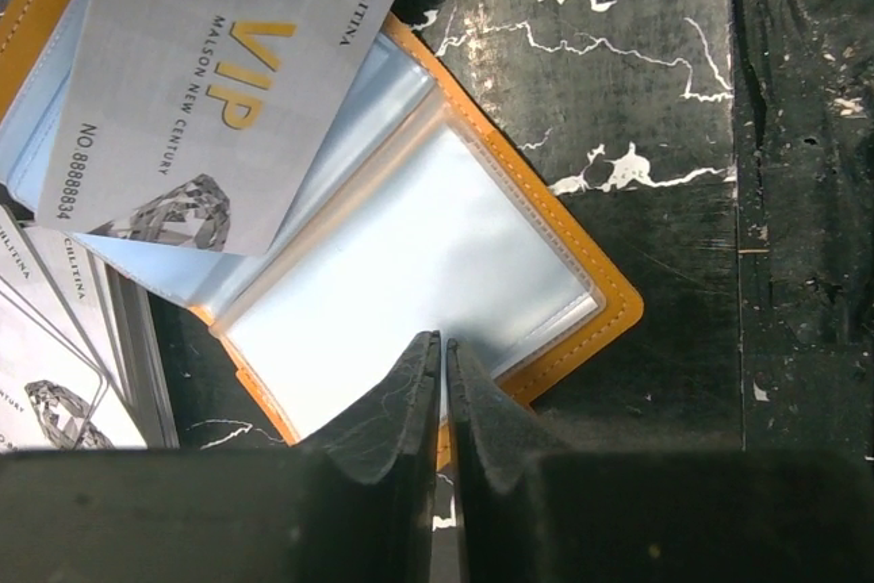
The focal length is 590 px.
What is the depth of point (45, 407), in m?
0.181
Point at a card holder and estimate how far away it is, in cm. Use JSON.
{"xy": [429, 241], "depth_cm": 15.0}
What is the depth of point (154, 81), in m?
0.117
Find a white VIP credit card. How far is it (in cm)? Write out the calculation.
Position in the image: (218, 61)
Edge pixels: (77, 57), (336, 113)
Size in pixels = √((336 - 77)² + (113 - 57)²) = 265 px
True size ≈ 5.3 cm
Depth = focal length × true size / size in pixels = 590 × 5.3 / 265 = 11.8 cm
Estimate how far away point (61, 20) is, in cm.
12.7
